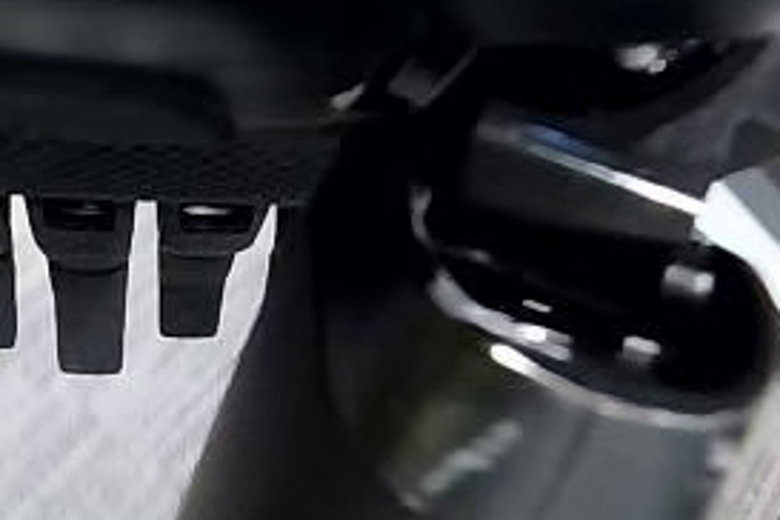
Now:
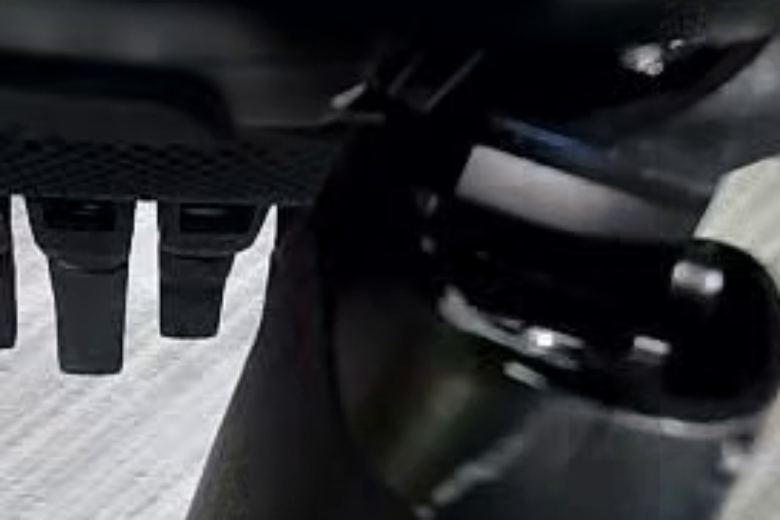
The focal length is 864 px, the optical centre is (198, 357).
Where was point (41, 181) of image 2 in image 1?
on the gripper
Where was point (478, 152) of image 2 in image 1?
moved
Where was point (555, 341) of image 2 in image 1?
on the gripper
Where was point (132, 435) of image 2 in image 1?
out of view
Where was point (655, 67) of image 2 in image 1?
on the gripper
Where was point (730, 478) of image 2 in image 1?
on the gripper
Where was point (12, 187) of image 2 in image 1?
on the gripper
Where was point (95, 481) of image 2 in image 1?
out of view
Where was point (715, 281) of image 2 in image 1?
on the gripper
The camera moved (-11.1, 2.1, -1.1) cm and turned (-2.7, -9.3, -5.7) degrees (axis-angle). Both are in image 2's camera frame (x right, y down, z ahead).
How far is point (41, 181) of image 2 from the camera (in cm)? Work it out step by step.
In image 1: it moves with the camera, so can't triangulate
Estimated depth ≈ 8.4 cm
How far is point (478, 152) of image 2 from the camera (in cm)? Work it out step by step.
In image 1: it moved, so can't triangulate
Estimated depth ≈ 6.5 cm
